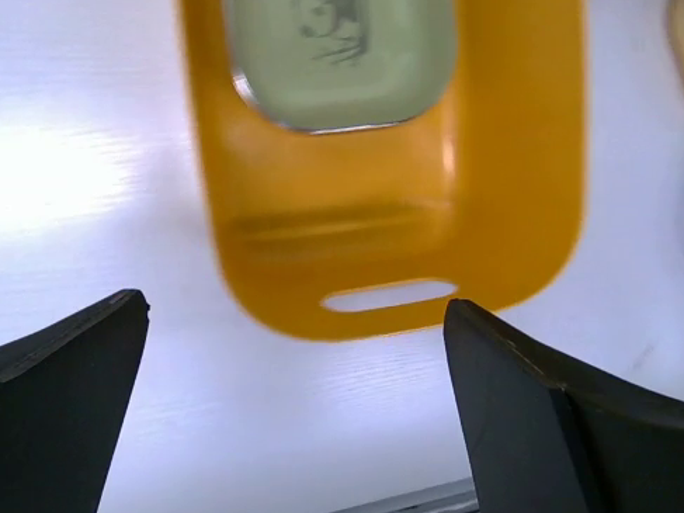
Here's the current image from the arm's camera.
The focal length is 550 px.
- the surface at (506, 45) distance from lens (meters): 0.346
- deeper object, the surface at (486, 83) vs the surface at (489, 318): surface at (486, 83)
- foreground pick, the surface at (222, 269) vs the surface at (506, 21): surface at (222, 269)
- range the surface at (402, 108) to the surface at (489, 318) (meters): 0.254
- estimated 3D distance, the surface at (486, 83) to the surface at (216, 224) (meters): 0.200
